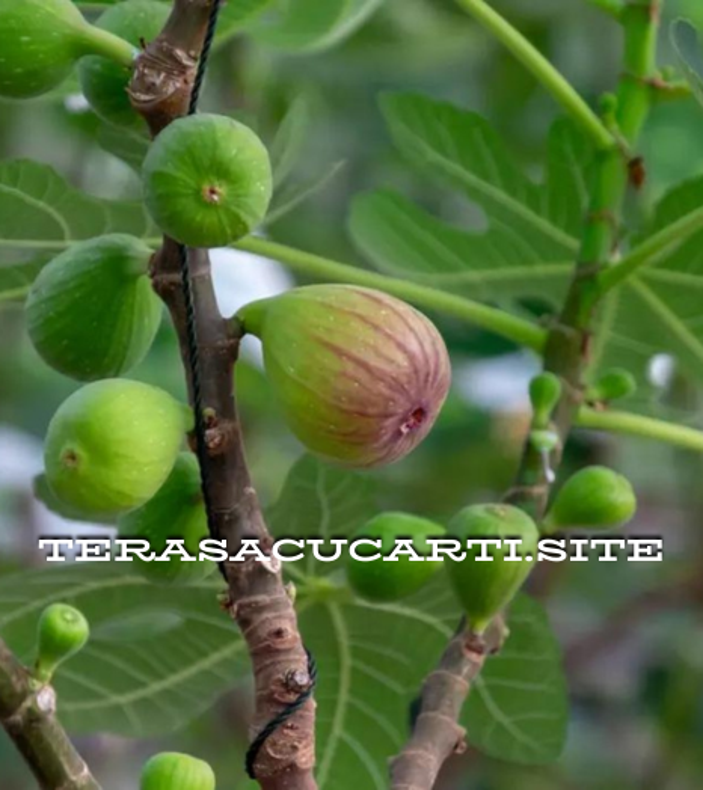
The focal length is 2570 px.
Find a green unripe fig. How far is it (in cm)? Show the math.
Position in the image: (352, 370)
Edges: (260, 300), (429, 430)
Apparent span = √((429 - 260)² + (430 - 300)²) = 213 px
Real span ≈ 5.2 cm
Distance from the camera = focal length × real span / apparent span = 2570 × 5.2 / 213 = 62.7 cm
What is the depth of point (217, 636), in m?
0.815
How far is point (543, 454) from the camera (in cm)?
76.0
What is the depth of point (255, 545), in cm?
64.6
